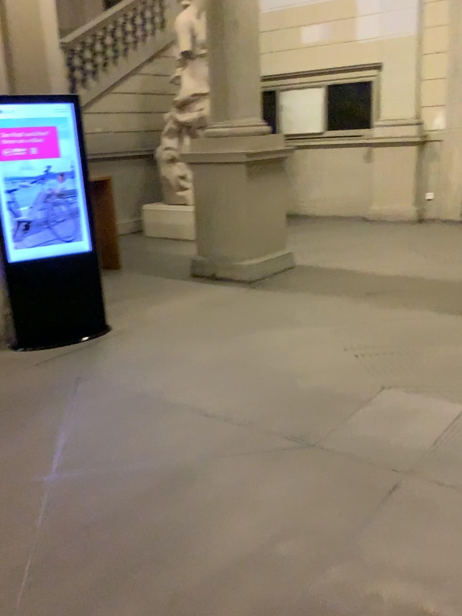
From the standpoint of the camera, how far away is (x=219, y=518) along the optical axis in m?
2.52

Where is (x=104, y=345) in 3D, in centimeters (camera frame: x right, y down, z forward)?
(-96, 29, 476)

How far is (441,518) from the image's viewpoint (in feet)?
7.97

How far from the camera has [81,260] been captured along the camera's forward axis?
4.93 m

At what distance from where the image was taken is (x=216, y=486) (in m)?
2.75

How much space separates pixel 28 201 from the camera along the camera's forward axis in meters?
4.66

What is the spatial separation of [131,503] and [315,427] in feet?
3.56

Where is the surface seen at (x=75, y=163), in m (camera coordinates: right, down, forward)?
(-1.21, -1.12, 4.85)

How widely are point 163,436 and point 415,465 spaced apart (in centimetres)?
126

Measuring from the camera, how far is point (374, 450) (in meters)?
2.99

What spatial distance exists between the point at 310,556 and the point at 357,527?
0.86ft

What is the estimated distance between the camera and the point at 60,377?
4141 mm

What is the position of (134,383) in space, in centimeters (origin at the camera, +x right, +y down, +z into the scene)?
(-62, 48, 397)

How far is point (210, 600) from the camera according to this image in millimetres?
2065

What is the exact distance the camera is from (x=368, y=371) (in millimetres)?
3973

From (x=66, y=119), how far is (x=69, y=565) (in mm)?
3509
